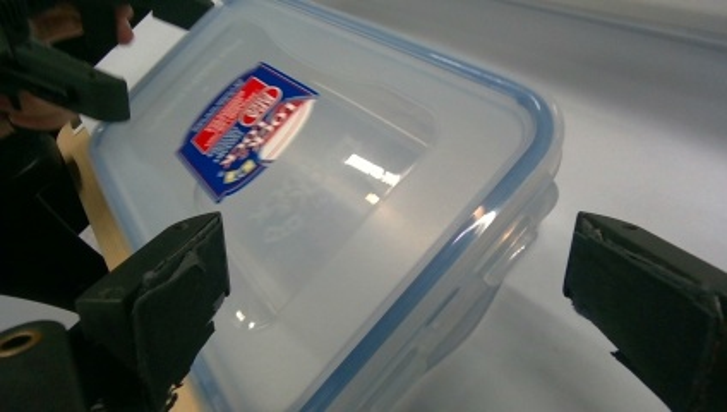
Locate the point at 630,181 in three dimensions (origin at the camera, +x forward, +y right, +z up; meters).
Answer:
(0.146, 0.106, 0.010)

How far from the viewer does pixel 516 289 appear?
0.146 meters

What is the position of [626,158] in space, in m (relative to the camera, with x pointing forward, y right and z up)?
(0.150, 0.107, 0.019)

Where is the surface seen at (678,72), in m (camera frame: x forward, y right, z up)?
(0.156, 0.133, 0.056)

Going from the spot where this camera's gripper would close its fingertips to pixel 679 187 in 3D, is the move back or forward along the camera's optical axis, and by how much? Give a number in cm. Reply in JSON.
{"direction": "forward", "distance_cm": 2.6}

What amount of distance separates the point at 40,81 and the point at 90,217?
19.8cm

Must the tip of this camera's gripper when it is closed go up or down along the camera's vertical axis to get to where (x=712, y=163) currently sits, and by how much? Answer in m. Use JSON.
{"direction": "up", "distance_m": 0.022}

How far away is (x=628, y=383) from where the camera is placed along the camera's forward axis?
0.121 metres

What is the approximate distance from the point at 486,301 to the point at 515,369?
26 millimetres

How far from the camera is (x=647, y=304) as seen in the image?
6.9 cm

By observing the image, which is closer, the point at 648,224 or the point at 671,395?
the point at 671,395

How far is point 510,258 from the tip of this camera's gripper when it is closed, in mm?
61

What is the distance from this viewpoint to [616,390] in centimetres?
12.1

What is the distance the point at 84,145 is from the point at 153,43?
0.128m

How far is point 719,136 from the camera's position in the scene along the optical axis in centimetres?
14.0

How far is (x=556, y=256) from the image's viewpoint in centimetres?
14.5

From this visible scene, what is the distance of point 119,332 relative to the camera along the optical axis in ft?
0.184

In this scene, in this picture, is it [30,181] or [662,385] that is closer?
[662,385]

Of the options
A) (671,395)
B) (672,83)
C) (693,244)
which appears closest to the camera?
(671,395)

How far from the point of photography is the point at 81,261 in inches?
15.81

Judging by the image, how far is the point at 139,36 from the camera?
1.325ft

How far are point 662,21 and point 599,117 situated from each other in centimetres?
4.9

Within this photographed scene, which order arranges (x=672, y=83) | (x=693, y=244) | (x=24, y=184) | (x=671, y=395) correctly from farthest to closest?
(x=24, y=184) > (x=672, y=83) > (x=693, y=244) > (x=671, y=395)

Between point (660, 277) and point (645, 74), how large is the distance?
5.47 inches

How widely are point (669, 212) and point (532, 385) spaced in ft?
0.266

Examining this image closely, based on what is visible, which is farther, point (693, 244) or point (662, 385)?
point (693, 244)

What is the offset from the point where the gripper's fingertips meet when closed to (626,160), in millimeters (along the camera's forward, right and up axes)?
(38, 98, 25)
